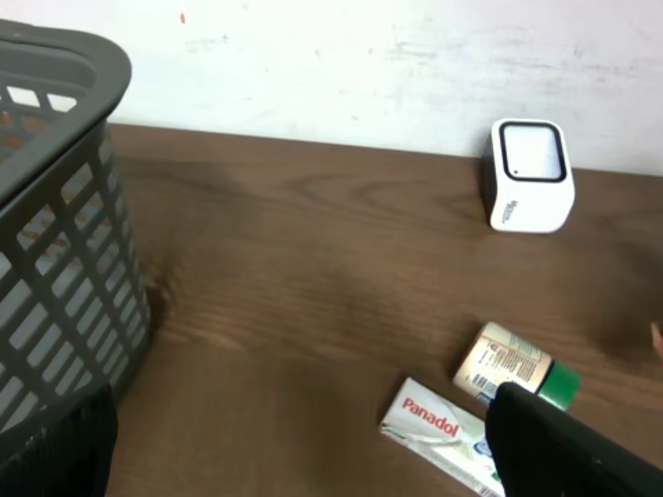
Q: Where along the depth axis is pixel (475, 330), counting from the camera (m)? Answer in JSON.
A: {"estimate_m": 0.467}
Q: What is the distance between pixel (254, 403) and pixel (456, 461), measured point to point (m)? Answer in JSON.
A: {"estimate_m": 0.176}
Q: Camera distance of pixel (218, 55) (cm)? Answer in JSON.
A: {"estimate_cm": 58.1}
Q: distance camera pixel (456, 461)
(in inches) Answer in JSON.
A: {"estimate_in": 14.3}
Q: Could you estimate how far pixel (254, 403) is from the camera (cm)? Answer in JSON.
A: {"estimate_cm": 40.3}
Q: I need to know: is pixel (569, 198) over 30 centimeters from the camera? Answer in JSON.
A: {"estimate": true}
